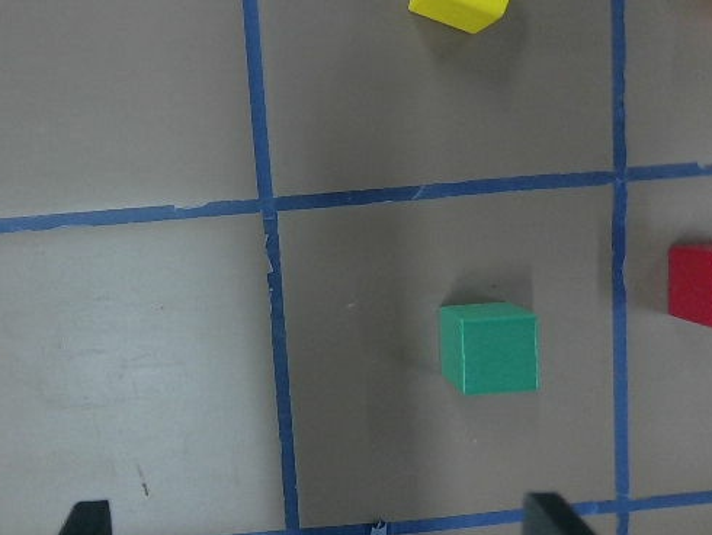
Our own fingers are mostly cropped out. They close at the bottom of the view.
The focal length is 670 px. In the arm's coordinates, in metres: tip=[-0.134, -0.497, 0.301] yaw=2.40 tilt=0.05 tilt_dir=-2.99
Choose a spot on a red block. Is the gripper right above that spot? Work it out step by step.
Red block: pixel (696, 260)
Going straight down, the gripper lands at: (268, 319)
Gap right in the image ≈ 0.282 m
Gap up in the image ≈ 0.036 m
Image right, in the arm's axes = (cos(yaw), sin(yaw)) = (cos(2.40), sin(2.40)) = (-0.737, 0.675)
Image up, in the arm's axes = (-sin(yaw), cos(yaw)) = (-0.675, -0.737)
Move = gap right × image right + gap up × image up = 0.282 × (-0.737, 0.675) + 0.036 × (-0.675, -0.737) = (-0.232, 0.164) m
Goal = tip + move = (-0.134, -0.497) + (-0.232, 0.164) = (-0.366, -0.333) m
Length of the move = √((-0.232)² + 0.164²) = 0.284 m
Lined up (within 0.02 m)? 0.284 ≥ 0.02, so no
